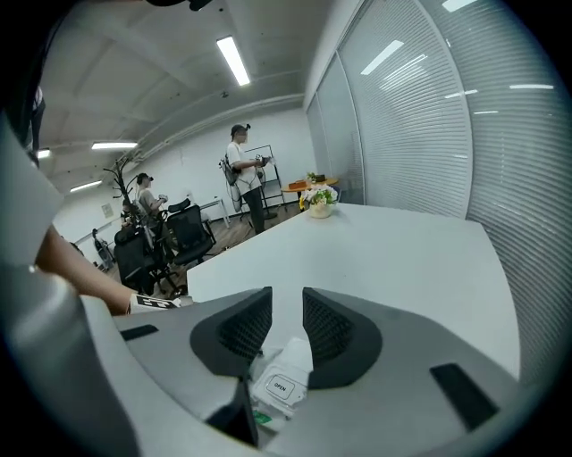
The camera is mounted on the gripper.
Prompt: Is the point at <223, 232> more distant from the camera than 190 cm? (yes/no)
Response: yes

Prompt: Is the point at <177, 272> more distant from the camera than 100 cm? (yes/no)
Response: yes

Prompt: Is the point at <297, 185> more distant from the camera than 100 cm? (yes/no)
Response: yes

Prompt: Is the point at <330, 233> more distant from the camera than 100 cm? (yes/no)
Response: no

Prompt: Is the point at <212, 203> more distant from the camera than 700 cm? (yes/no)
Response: no

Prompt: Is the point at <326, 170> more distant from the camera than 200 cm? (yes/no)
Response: yes

